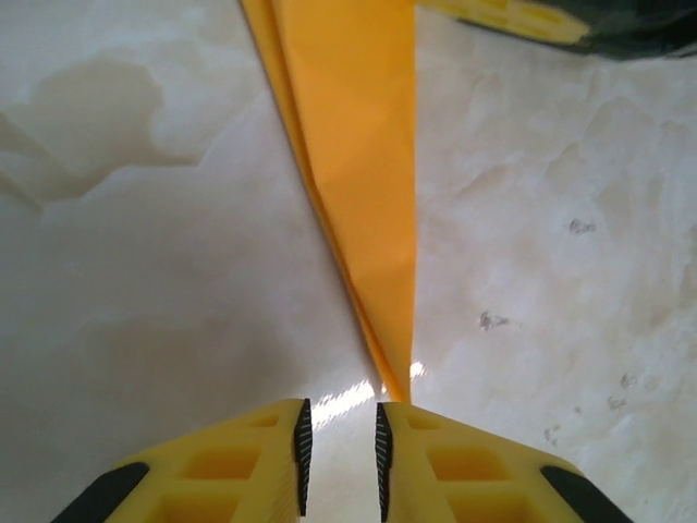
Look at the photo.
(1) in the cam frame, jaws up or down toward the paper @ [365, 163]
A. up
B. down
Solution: A
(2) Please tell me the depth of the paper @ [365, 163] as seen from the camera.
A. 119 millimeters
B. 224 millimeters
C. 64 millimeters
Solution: A
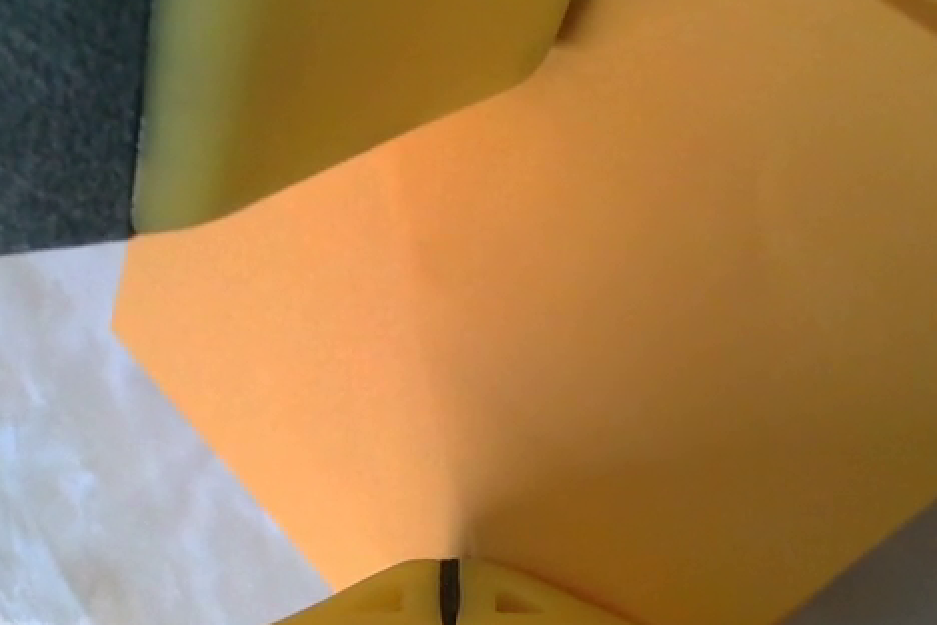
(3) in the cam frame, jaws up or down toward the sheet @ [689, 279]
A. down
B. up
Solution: B
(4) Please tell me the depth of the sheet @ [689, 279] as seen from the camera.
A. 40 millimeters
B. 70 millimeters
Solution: B
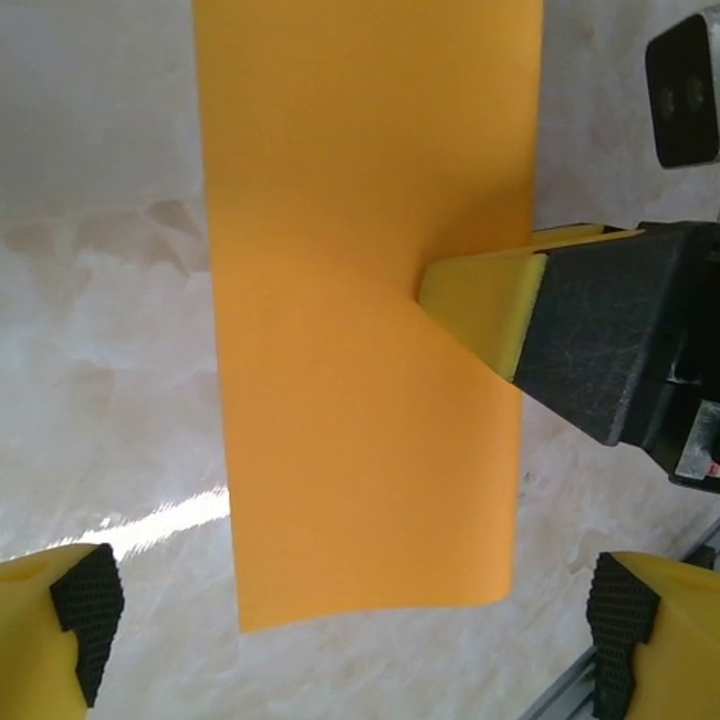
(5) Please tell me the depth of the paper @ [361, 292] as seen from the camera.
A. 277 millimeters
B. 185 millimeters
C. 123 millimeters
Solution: B
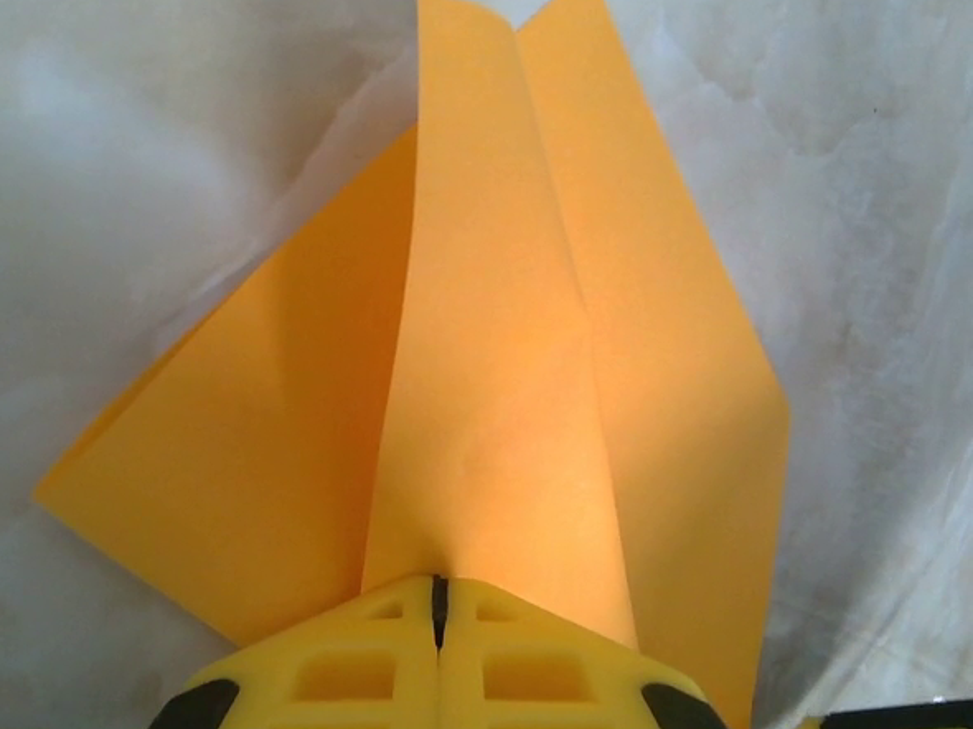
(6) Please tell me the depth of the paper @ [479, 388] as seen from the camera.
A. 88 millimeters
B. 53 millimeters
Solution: A
